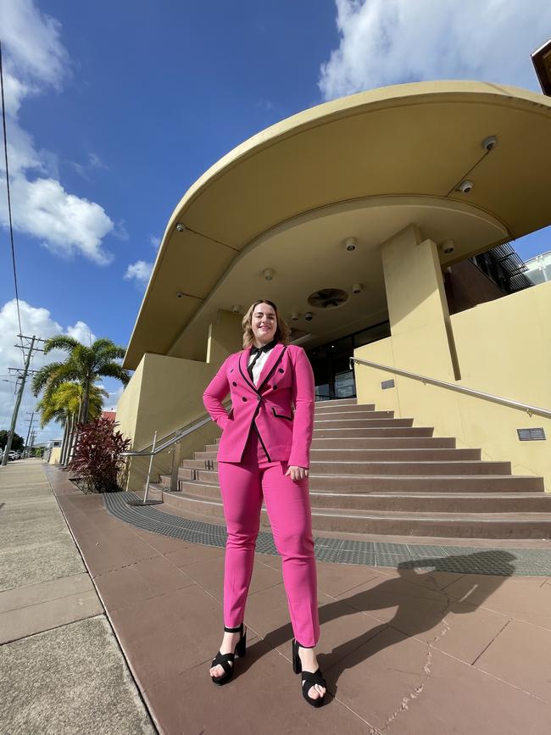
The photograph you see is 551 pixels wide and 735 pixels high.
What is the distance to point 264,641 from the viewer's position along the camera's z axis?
150cm

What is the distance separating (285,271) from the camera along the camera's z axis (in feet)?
25.1

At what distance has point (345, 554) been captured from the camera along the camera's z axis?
8.60ft

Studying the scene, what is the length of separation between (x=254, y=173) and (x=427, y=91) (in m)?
2.65

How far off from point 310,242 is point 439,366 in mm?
3677

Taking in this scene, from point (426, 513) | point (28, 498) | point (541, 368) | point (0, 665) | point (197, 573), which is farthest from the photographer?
point (28, 498)

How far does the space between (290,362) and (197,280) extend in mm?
7255

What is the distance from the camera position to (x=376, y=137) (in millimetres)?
4703

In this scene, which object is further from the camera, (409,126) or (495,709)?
(409,126)

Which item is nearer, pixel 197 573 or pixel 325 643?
pixel 325 643

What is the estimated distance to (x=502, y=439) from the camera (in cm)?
415

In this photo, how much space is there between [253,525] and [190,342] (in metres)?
11.1

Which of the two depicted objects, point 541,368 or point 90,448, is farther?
point 90,448

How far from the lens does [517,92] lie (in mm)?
4184

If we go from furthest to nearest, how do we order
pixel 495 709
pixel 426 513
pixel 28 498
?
1. pixel 28 498
2. pixel 426 513
3. pixel 495 709

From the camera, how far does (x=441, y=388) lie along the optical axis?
16.3ft

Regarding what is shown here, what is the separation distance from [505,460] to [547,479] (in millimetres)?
438

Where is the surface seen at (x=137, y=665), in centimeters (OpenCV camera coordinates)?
(-59, 128, 134)

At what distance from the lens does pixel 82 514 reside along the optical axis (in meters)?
4.65

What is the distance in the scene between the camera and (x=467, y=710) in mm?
1068

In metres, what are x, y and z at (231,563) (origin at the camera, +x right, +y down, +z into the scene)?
(-0.19, 0.87, 1.39)

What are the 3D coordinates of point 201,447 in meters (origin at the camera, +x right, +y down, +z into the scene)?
(-1.77, 1.91, 7.44)

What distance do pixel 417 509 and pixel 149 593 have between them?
2.66m
